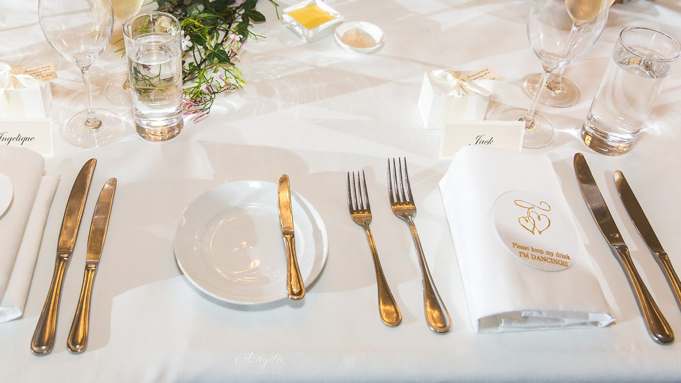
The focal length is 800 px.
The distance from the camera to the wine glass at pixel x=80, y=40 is 86.6 centimeters.
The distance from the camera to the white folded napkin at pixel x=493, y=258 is 73.7 centimeters.
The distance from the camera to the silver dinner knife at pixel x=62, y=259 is 76.8 centimeters.
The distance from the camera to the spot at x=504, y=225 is 75.9 centimeters.
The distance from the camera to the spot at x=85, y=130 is 93.5 centimeters.
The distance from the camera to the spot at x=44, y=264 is 77.3 centimeters.
